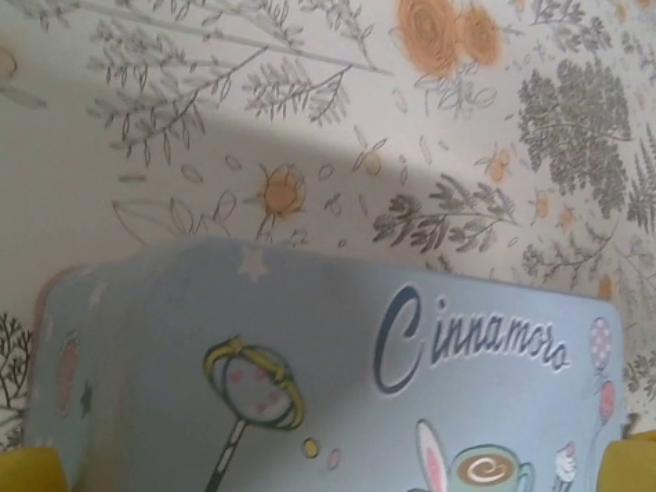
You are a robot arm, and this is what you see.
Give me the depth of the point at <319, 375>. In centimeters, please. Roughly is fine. 10 cm
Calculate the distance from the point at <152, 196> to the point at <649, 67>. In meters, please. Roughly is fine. 0.43 m
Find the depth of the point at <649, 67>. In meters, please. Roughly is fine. 0.43 m
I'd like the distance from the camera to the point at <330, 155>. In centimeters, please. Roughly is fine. 21 cm
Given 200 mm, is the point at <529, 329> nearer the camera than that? Yes
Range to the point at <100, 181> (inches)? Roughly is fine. 6 in
